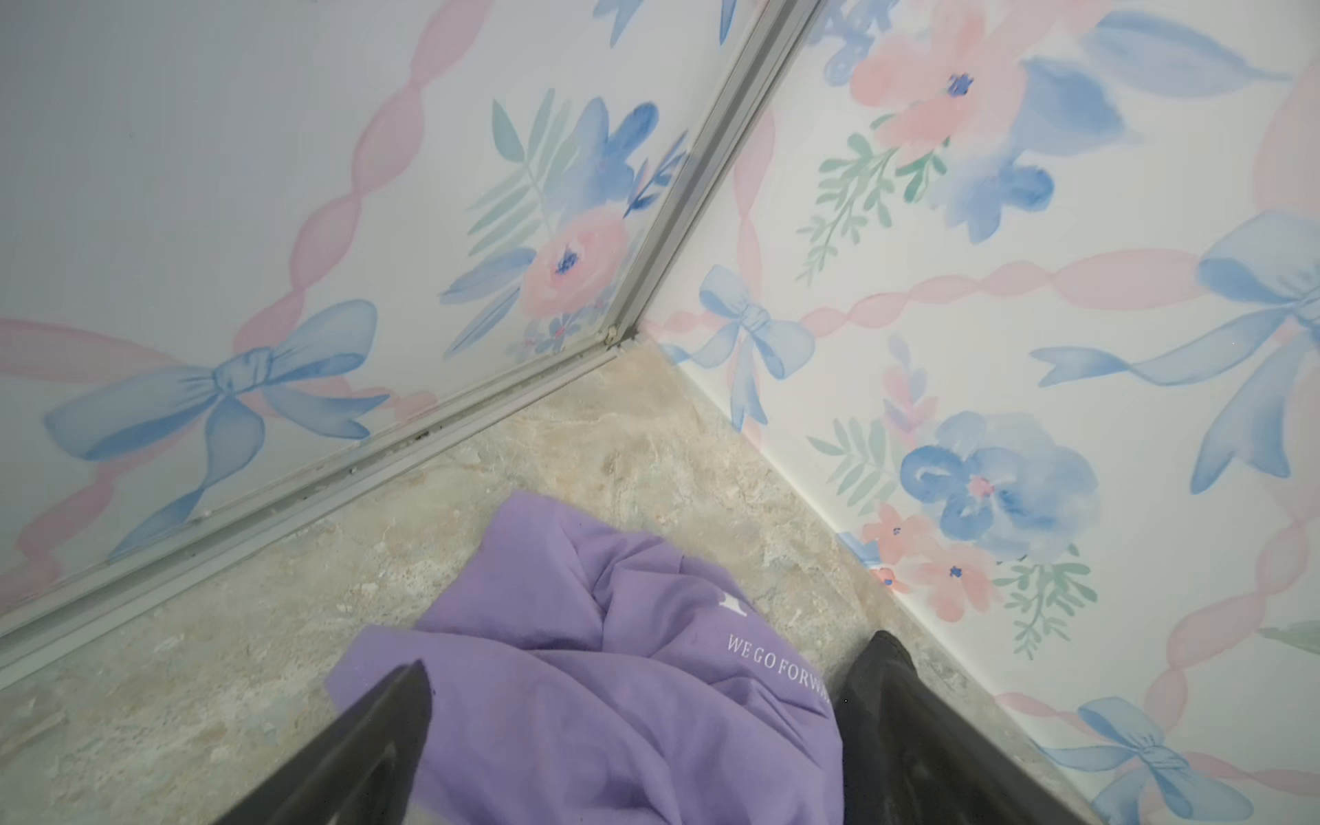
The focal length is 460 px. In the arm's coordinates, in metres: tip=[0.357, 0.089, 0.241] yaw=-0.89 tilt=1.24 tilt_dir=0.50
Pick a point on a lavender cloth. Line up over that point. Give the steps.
Lavender cloth: pixel (630, 702)
Where the gripper would land: (457, 795)
Gap right in the picture ~ 0.082 m
Gap up in the picture ~ 0.041 m
Picture right, in the arm's axes = (cos(yaw), sin(yaw)) = (cos(-0.89), sin(-0.89)) = (0.629, -0.777)
Picture up, in the arm's axes = (-sin(yaw), cos(yaw)) = (0.777, 0.629)
Move = gap right * picture right + gap up * picture up = 0.082 * (0.629, -0.777) + 0.041 * (0.777, 0.629) = (0.083, -0.038) m
New position = tip + move = (0.357, 0.089) + (0.083, -0.038) = (0.440, 0.051) m
Distance to move = sqrt(0.083**2 + (-0.038)**2) = 0.091 m
Lined up before the move (within 0.02 m)? 0.091 >= 0.02, so no
